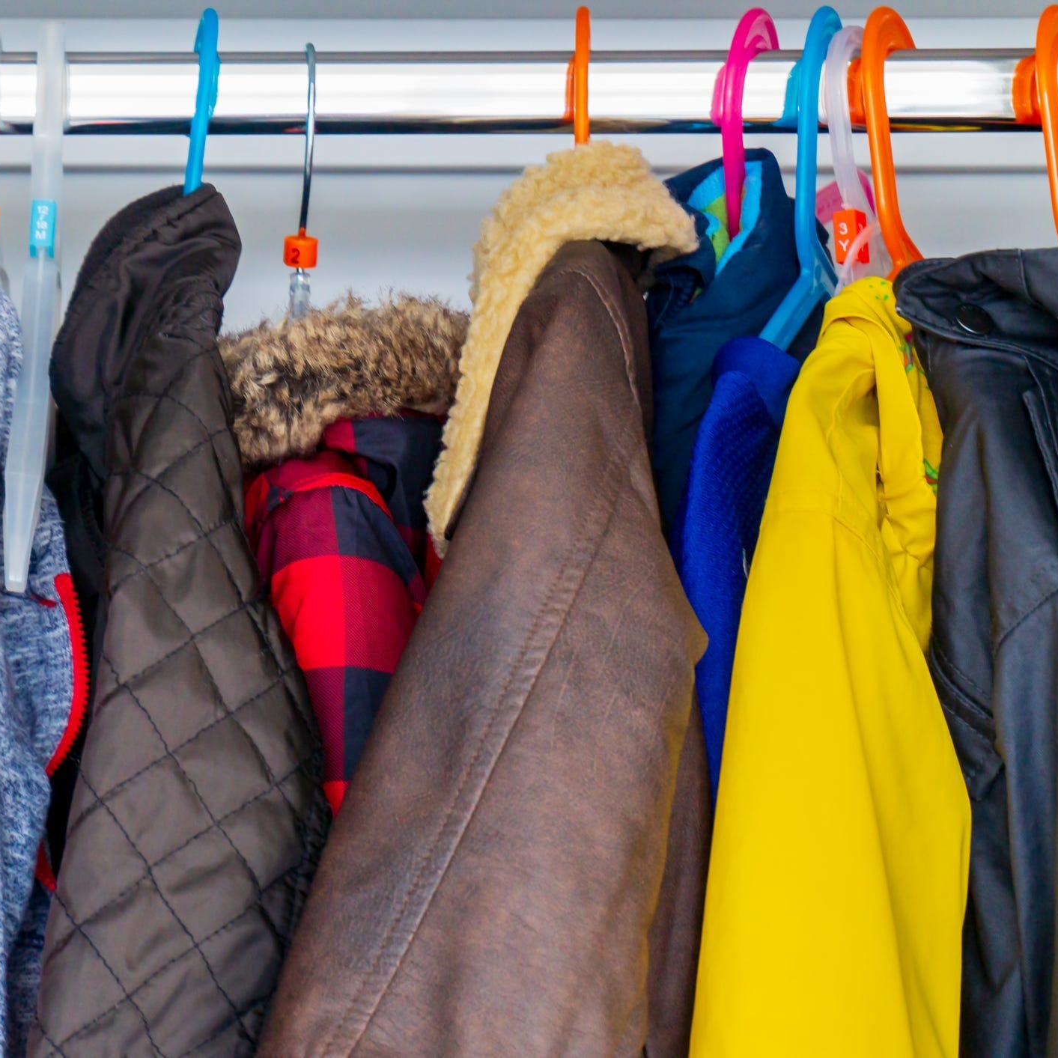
The blue plastic hanger near (202,99) is at a depth of 66.5 cm.
The distance from the camera to the pink plastic hanger near (732,103) comes out to 66.5 cm.
Between the white plastic hanger near (35,314) and the surface at (475,770), the lens is nearest to the surface at (475,770).
The depth at the coat sleeve near (338,601) is 62.6 cm.
The depth of the surface at (129,290) is 65.1 cm.
The image puts the navy blue jacket near (729,511) at a depth of 61.2 cm.
